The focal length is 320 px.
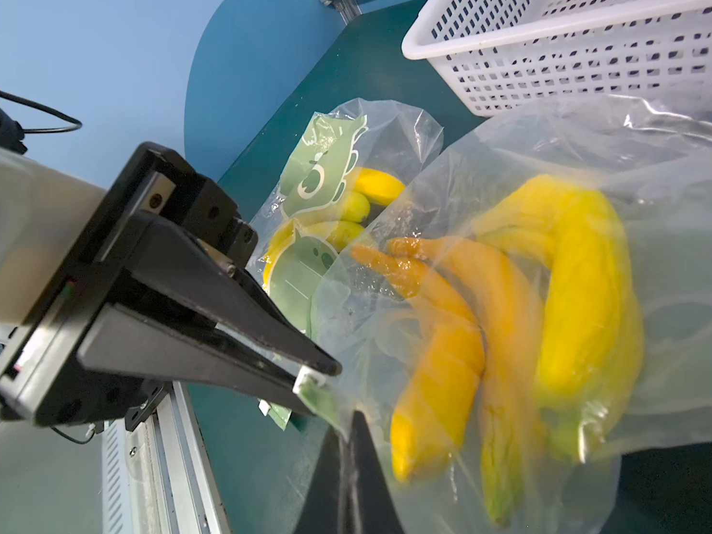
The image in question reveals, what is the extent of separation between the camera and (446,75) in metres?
0.324

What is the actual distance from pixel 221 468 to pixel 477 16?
51.9cm

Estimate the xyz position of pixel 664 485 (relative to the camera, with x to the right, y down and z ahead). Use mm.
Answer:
(150, 100, 169)

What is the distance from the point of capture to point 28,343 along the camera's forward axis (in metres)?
0.104

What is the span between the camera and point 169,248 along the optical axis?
0.109 meters

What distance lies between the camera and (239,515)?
271mm

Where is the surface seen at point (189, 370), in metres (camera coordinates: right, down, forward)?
(-0.057, 0.033, 0.108)

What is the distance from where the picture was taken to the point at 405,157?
0.348m

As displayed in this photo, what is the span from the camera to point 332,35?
79.5 cm

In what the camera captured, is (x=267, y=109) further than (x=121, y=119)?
Yes

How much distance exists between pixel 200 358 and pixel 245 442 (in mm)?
240

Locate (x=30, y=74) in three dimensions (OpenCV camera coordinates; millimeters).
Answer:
(-563, -309, 517)

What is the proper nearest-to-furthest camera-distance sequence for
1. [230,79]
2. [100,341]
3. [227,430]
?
1. [100,341]
2. [227,430]
3. [230,79]

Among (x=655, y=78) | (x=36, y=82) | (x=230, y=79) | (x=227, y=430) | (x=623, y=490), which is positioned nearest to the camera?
(x=623, y=490)

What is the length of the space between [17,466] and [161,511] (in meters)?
0.425

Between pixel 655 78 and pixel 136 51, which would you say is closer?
pixel 655 78

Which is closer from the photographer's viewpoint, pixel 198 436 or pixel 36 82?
pixel 198 436

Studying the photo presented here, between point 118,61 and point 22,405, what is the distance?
714mm

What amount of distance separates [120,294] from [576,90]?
334 mm

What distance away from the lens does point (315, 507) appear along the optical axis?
2.53 inches

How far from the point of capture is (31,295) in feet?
0.339

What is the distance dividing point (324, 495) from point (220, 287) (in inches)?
2.77

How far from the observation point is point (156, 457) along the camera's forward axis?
35.5cm
